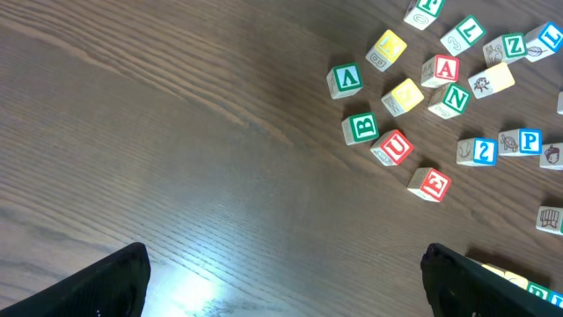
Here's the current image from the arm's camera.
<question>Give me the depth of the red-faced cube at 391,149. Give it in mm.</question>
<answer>Approx. 323 mm.</answer>
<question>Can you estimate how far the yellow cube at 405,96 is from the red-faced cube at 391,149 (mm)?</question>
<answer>Approx. 64 mm.</answer>
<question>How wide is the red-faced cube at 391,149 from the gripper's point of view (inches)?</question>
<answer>Approx. 1.5 in.</answer>
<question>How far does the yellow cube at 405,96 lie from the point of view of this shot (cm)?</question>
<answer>Approx. 32.9 cm.</answer>
